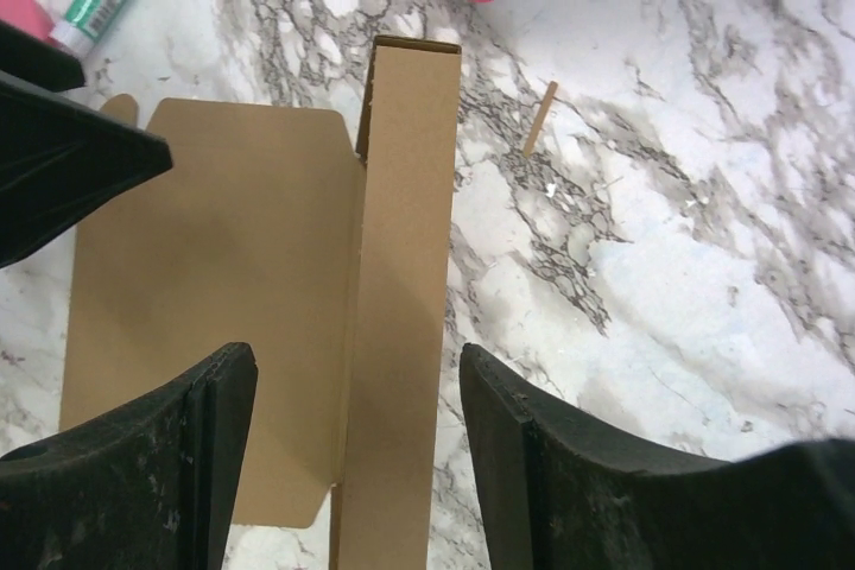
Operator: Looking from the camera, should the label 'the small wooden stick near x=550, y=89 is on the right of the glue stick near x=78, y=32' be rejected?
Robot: no
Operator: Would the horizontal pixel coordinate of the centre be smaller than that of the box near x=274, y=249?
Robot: no
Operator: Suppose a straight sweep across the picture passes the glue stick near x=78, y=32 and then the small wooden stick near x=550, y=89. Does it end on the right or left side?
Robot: right
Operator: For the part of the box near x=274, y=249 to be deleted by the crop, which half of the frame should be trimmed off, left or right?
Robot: left
